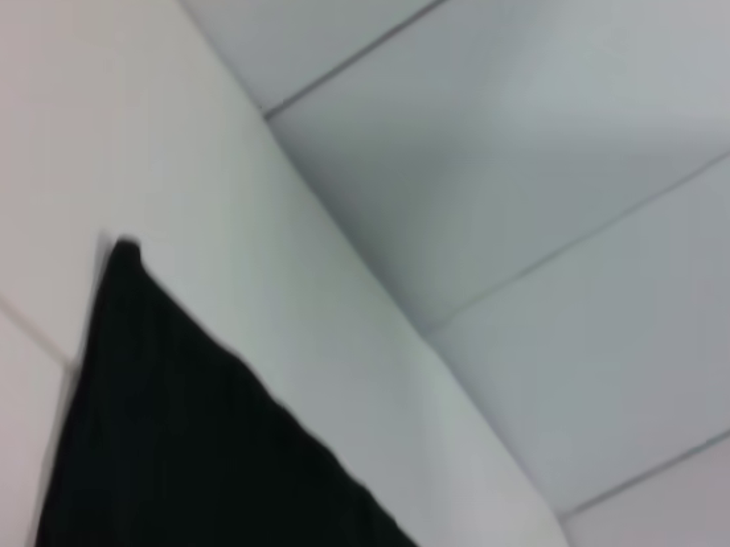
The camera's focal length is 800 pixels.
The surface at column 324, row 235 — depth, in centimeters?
Roughly 85.5 cm.
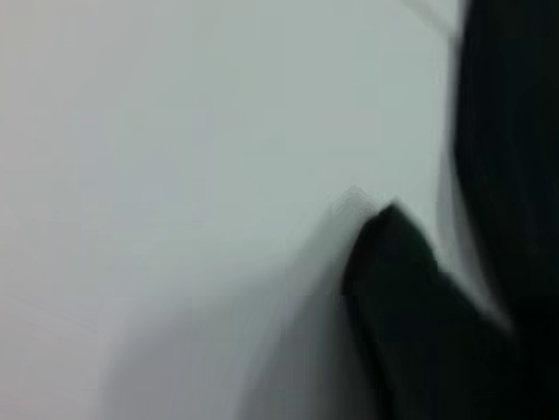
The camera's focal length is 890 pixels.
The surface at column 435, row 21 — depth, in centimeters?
Roughly 37.9 cm.
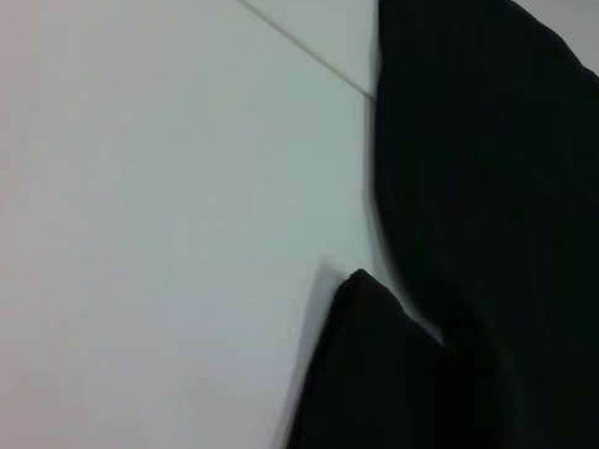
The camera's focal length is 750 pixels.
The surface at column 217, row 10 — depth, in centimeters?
Roughly 31.9 cm.
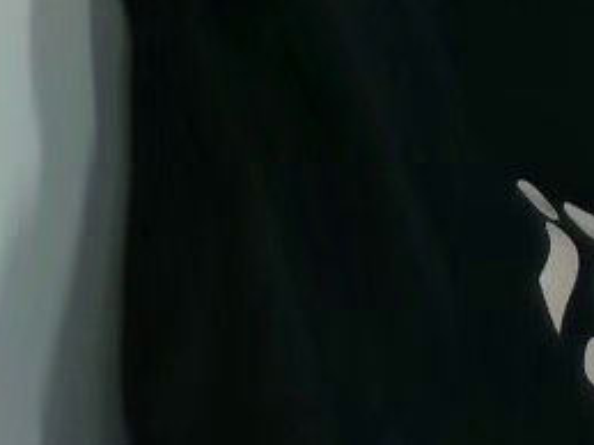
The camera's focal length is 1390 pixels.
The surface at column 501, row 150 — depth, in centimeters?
Roughly 35.3 cm.
